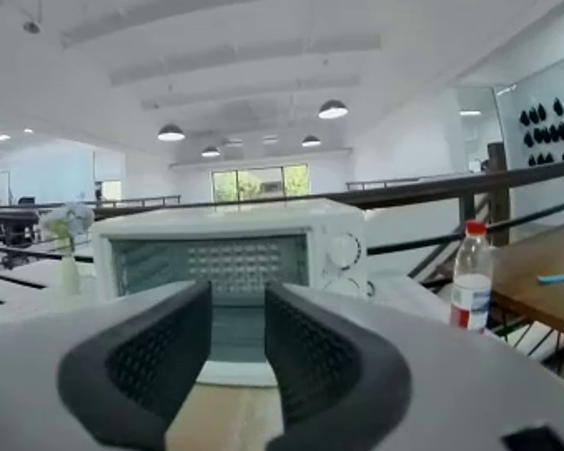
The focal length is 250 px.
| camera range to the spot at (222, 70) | 4.15 m |
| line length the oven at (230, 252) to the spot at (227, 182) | 5.91 m |
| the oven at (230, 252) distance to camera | 0.61 m |
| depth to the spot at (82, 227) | 0.61 m |
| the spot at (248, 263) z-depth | 0.62 m |
